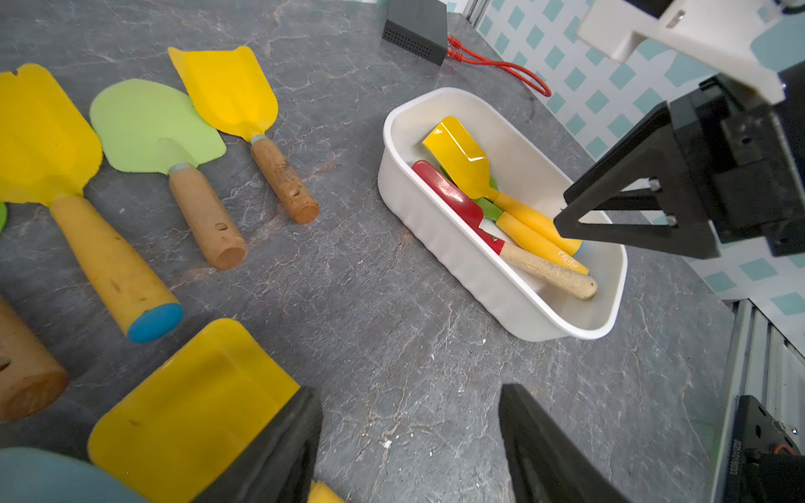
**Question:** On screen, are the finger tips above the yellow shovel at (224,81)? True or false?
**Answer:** False.

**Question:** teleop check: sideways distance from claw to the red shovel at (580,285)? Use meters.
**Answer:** Something like 0.162 meters to the right.

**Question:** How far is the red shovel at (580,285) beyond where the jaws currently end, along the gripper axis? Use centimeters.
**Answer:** 15.6 centimeters along the approach axis.

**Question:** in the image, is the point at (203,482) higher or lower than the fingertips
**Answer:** In the image, the point at (203,482) appears lower than the fingertips.

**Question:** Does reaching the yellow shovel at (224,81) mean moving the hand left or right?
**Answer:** Looks like left.

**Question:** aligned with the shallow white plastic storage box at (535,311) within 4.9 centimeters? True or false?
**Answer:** False

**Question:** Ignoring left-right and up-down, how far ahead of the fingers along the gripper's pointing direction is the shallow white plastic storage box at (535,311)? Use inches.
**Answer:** Estimated 4.3 inches.

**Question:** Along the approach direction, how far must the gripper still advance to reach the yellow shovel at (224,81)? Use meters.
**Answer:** Something like 0.223 meters.

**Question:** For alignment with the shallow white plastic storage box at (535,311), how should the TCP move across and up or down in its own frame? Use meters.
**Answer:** Shift 0.099 meters to the right and 0.054 meters down.

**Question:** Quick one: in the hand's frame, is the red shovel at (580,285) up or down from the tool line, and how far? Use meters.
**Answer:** The TCP, moving up or down in the gripper's own frame to center on the red shovel at (580,285), needs to go 0.064 meters down.

